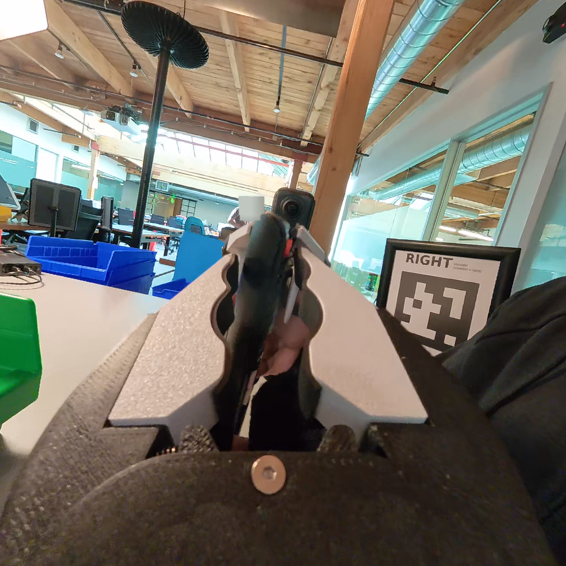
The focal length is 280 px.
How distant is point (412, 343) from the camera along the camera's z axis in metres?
0.08

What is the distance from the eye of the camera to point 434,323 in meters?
0.61

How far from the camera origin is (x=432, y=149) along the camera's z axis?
10.402ft

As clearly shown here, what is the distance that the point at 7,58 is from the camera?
4.59 m

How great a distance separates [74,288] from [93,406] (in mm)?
622

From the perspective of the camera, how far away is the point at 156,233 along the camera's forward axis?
433.5cm

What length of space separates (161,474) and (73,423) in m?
0.03

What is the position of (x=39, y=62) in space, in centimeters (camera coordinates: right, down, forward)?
(-386.5, -348.3, 427.3)

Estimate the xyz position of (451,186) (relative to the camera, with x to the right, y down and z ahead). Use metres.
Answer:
(1.719, -0.988, 3.013)

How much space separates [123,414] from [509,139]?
11.394 ft

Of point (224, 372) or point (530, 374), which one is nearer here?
point (224, 372)

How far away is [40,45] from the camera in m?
4.16

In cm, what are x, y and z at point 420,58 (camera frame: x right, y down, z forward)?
(148.0, -243.1, 317.3)

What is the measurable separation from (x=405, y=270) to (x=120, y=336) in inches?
22.97

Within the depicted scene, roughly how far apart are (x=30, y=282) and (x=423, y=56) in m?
4.08

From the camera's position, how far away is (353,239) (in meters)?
5.06

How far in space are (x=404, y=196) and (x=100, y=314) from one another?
4.54m

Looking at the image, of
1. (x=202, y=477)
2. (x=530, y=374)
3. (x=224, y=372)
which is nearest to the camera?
(x=202, y=477)

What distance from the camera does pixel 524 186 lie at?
1.95 meters

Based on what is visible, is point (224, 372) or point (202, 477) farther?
point (224, 372)

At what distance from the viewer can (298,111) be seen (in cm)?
496.5

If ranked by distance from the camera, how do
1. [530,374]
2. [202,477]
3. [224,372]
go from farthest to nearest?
1. [530,374]
2. [224,372]
3. [202,477]
